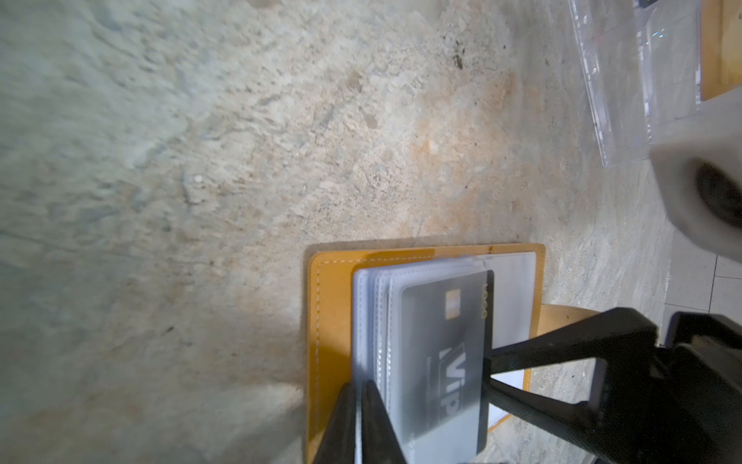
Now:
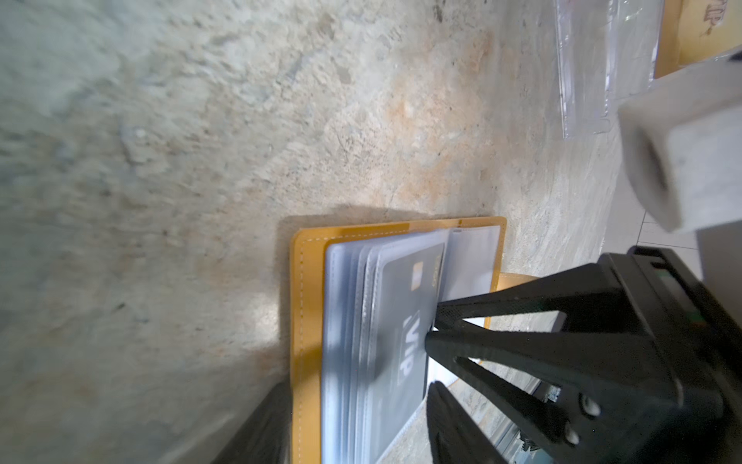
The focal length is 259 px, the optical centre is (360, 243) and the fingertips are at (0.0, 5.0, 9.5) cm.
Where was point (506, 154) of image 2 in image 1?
[539, 184]
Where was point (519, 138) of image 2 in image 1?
[552, 168]
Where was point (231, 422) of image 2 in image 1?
[259, 452]
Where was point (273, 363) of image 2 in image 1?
[301, 394]
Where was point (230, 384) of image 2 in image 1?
[260, 414]
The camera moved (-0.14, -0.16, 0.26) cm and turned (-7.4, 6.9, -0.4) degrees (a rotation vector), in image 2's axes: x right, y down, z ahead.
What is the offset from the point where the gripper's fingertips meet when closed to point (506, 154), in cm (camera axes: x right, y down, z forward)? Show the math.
In image 1: (539, 184)
Lens distortion: small
With the camera's turn undone = (539, 184) rotated by (7.4, -6.9, 0.4) degrees = (502, 154)
Parallax in x = 502 - 506 = -4 px, too small to triangulate
Depth ≈ 17.0 cm
Right of the camera ≈ 9.6 cm
Down from the camera ≈ -5.5 cm
From the fingertips = (right, down, depth) - fingertips = (9.6, -5.5, 17.0) - (0.0, 5.0, 9.5) = (9.6, -10.5, 7.5) cm
Between the fingers? no
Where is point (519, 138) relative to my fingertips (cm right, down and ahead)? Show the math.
In image 1: (552, 168)
Lens distortion: small
With the camera's turn undone = (552, 168) rotated by (7.4, -6.9, 0.4) degrees = (515, 139)
Parallax in x = 515 - 519 = -4 px, too small to triangulate
Depth ≈ 17.8 cm
Right of the camera ≈ 11.0 cm
Down from the camera ≈ -6.8 cm
From the fingertips = (right, down, depth) - fingertips = (11.0, -6.8, 17.8) - (0.0, 5.0, 9.5) = (11.0, -11.8, 8.3) cm
Between the fingers? no
